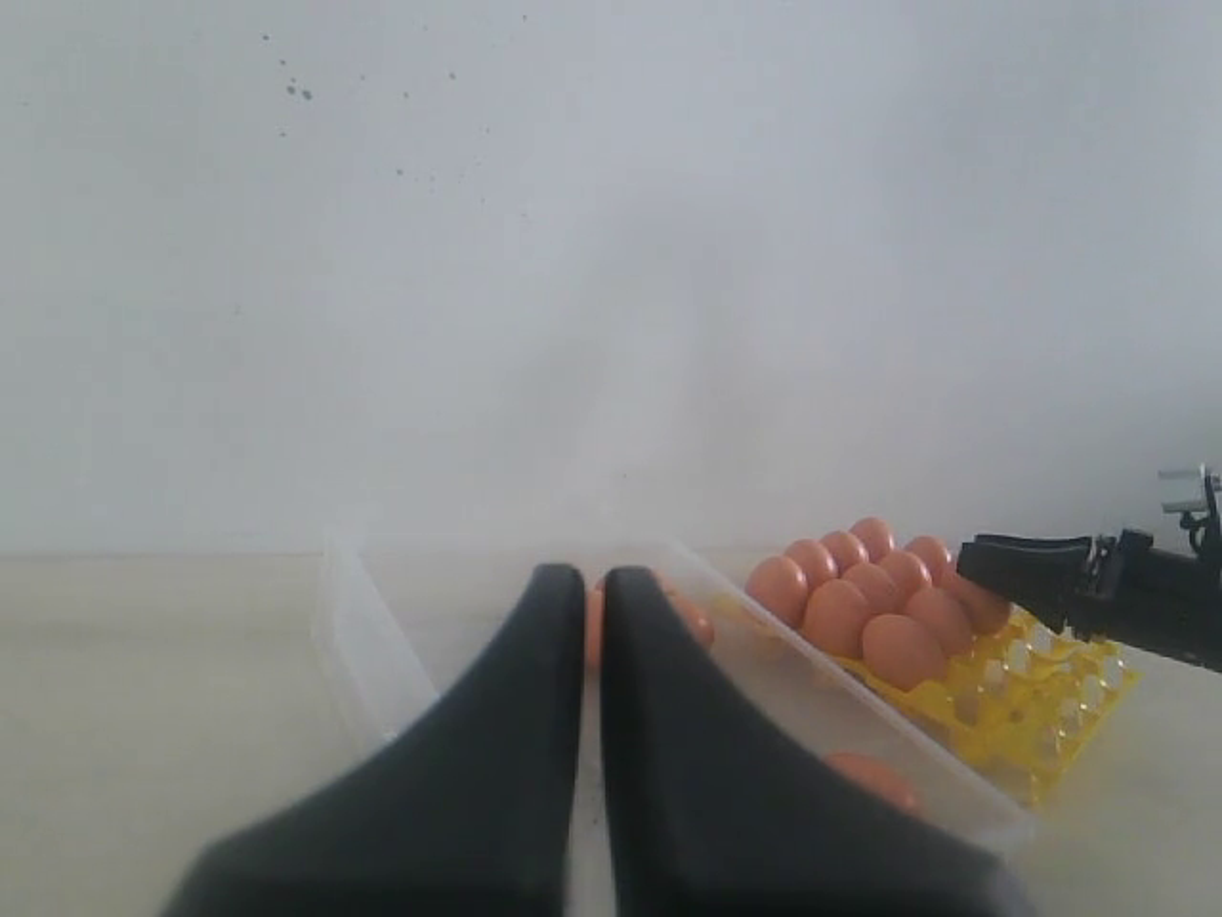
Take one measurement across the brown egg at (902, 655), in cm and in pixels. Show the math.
True span ≈ 4.3 cm
Edge pixels: (889, 683), (919, 623)
Span in pixels = √((919 − 889)² + (683 − 623)²) = 67 px
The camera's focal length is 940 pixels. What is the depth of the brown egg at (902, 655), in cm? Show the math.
Distance = focal length × true span / span in pixels = 940 × 4.3 / 67 = 60.3 cm
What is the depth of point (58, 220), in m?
0.551
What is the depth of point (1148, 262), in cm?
81.8
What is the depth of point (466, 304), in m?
0.640
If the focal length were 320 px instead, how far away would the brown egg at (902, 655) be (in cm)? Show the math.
Distance = focal length × true span / span in pixels = 320 × 4.3 / 67 = 20.5 cm
